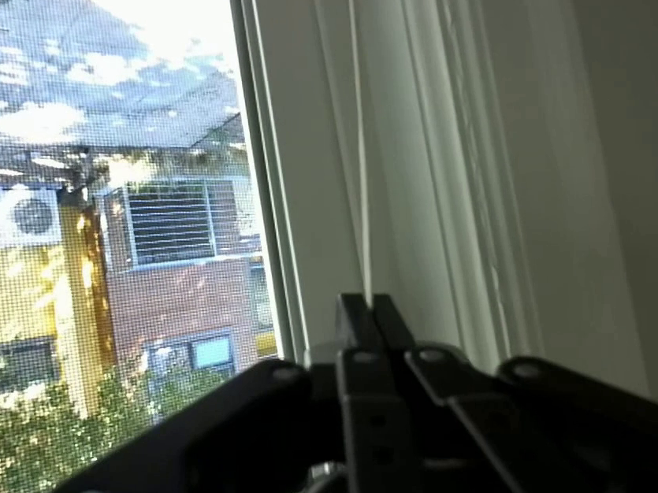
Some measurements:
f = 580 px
### Estimate the camera's range to the spot at column 576, row 133.
0.306 metres

### hey which is further back, the spot at column 530, row 30 or the spot at column 514, row 418
The spot at column 530, row 30

### How far is the spot at column 280, row 327 to the spot at column 328, row 353?
0.028 metres

### How far off is the spot at column 515, row 236 from whoever took this picture?
0.265 metres

### For this image, determine the depth of the spot at column 328, row 353.
0.239 metres

### distance from camera to the spot at column 447, row 290?
0.265 metres

